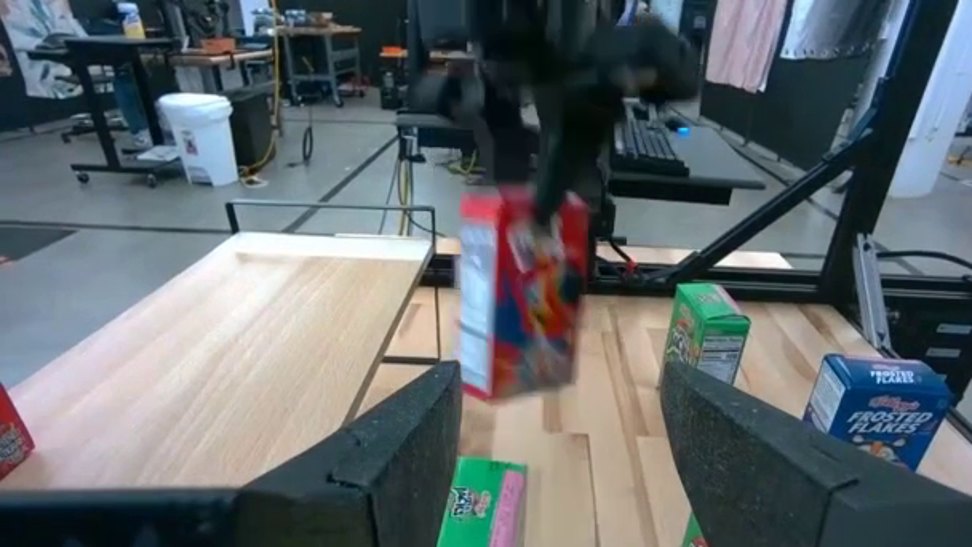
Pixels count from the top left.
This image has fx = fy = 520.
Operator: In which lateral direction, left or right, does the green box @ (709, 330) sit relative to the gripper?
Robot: right
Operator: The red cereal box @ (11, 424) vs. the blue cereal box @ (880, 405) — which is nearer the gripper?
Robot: the red cereal box
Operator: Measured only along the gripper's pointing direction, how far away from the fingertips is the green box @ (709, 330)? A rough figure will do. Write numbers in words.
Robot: twelve inches
